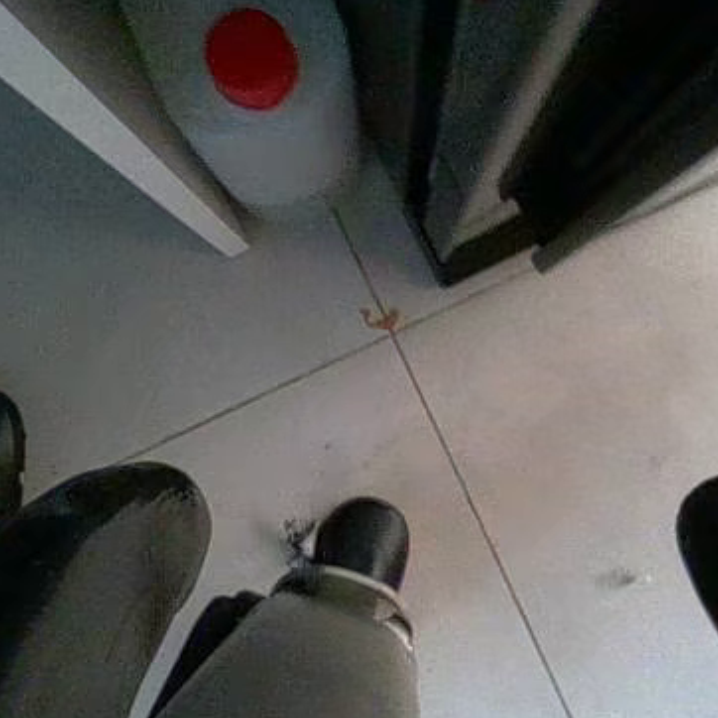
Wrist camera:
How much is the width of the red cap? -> 0.05 m.
